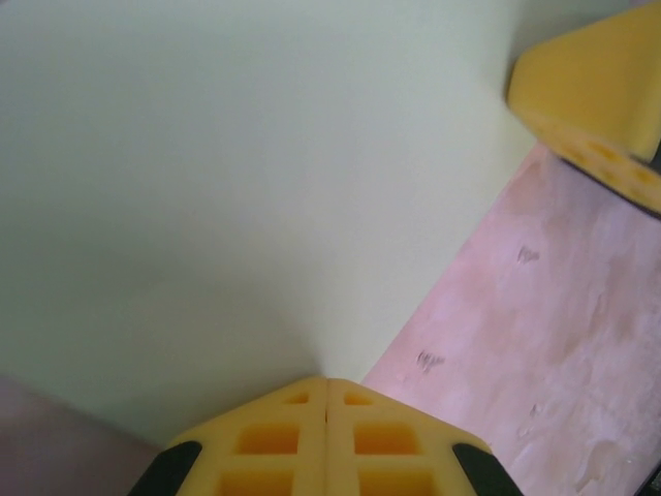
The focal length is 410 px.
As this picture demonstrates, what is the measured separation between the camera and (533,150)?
0.13 meters

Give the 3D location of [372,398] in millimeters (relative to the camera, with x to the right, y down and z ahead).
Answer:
(10, 29, 81)

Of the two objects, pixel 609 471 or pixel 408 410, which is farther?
pixel 609 471

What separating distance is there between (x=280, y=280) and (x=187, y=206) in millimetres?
24

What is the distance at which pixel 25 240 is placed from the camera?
0.06 m

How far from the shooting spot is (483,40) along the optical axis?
10.4cm

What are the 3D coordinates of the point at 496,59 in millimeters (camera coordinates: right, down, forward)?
(46, -52, 108)

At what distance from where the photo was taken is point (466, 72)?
103 millimetres

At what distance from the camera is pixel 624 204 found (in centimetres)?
17.7

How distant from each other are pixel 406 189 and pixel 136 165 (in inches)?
2.38

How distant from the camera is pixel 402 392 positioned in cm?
11.2

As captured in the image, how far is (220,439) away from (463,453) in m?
0.04

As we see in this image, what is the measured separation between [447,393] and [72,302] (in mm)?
106

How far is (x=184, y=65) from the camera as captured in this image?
6.5 centimetres

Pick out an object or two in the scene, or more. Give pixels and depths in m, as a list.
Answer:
- paper (207,196): 0.071 m

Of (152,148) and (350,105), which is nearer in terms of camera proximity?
(152,148)

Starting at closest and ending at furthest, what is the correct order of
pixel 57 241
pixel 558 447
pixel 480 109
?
pixel 57 241
pixel 480 109
pixel 558 447

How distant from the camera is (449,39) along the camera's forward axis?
0.10 metres
